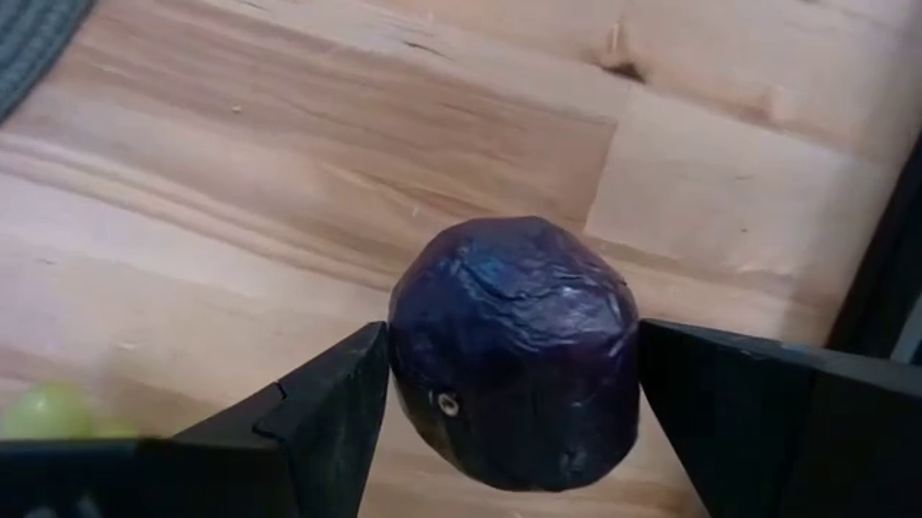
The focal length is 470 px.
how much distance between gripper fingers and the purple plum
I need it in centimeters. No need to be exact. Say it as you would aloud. Two centimetres
